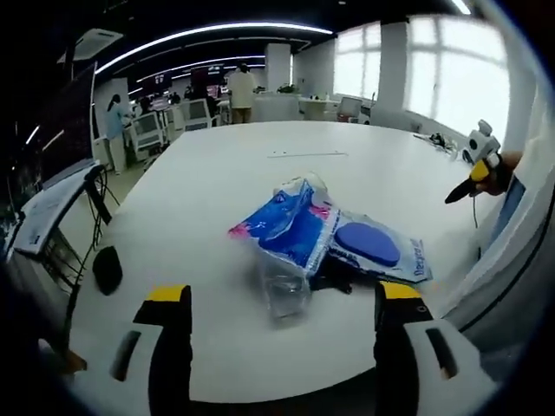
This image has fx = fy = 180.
(1) How far does the camera sit from the spot at (362,175)?
A. 33.1 cm
B. 22.7 cm
C. 48.3 cm
D. 70.3 cm
Solution: C
(2) What distance is the crumpled blue bag at (290,227) from the camera at?
A. 32.0 cm
B. 13.2 cm
C. 20.6 cm
D. 49.6 cm
Solution: C
(3) Which is closer: the spot at (376,121), the spot at (365,312)?
A. the spot at (365,312)
B. the spot at (376,121)
Solution: A
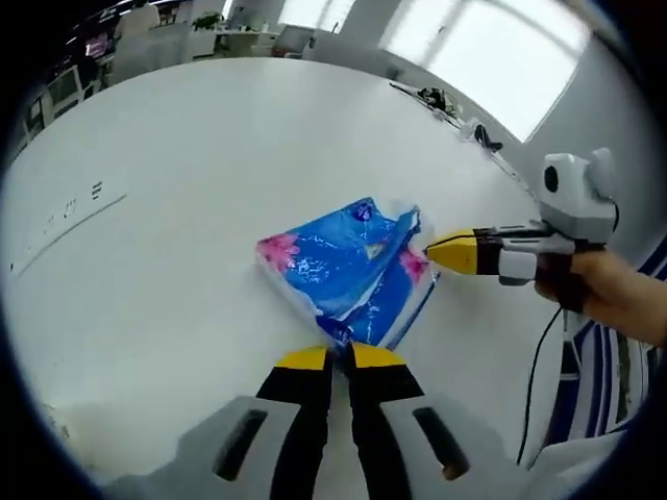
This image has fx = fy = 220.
(4) How far does the camera sit from the spot at (188,210)?
A. 3.5 cm
B. 7.1 cm
C. 14.1 cm
D. 28.2 cm
Solution: C
(5) What distance is the worktop at (188,155) from the camera at?
A. 54.9 cm
B. 98.6 cm
C. 17.0 cm
D. 30.5 cm
Solution: C
(6) Which is closer: the spot at (362,86), the blue packet at (349,269)?
A. the spot at (362,86)
B. the blue packet at (349,269)
Solution: B
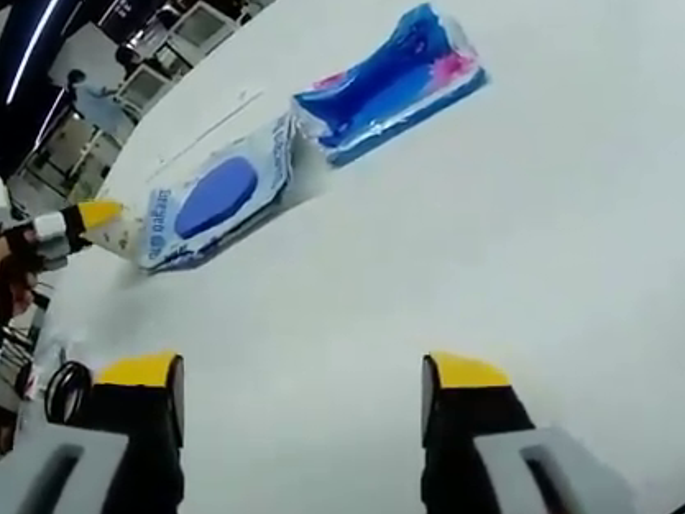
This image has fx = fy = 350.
(7) How far does the camera sit from the blue packet at (388,86)?
A. 13.4 cm
B. 22.8 cm
Solution: B
(8) What distance is the spot at (171,307) from the camera at?
A. 13.8 cm
B. 38.7 cm
C. 19.5 cm
D. 27.5 cm
Solution: D
(9) Which is closer: the spot at (10,171), the spot at (373,78)?
A. the spot at (373,78)
B. the spot at (10,171)
Solution: A
